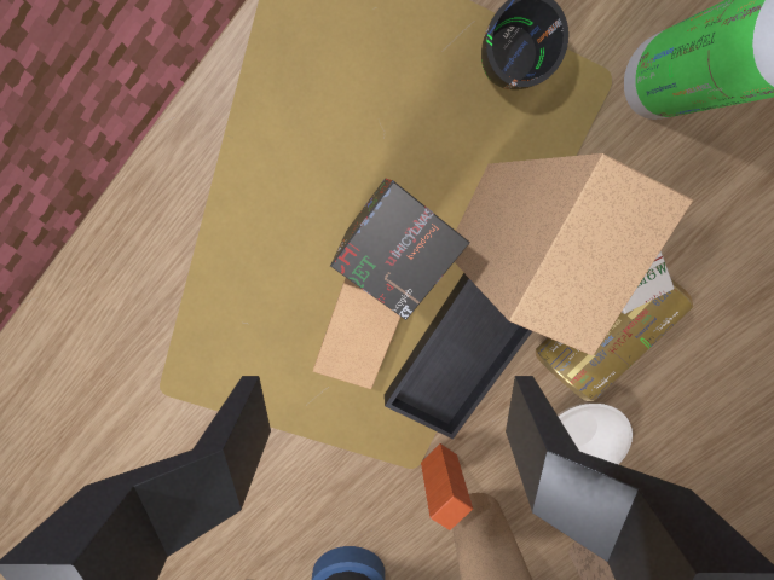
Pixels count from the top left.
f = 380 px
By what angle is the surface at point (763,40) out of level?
90 degrees
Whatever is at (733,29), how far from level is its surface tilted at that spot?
90 degrees
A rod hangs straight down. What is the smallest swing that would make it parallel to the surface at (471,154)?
90 degrees
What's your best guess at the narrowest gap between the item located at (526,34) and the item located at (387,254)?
10.5cm
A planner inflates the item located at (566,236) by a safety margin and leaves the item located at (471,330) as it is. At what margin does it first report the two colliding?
0.7cm
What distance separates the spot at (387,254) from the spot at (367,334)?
15.5cm
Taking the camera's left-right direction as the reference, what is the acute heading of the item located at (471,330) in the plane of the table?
60 degrees
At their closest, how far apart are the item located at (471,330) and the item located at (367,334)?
2.1cm
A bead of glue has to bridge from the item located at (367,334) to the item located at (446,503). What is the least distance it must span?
11.0cm
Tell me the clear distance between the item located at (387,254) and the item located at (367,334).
2.6cm
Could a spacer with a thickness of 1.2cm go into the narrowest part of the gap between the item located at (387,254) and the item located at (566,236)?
yes
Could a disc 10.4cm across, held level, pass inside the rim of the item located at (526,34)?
no
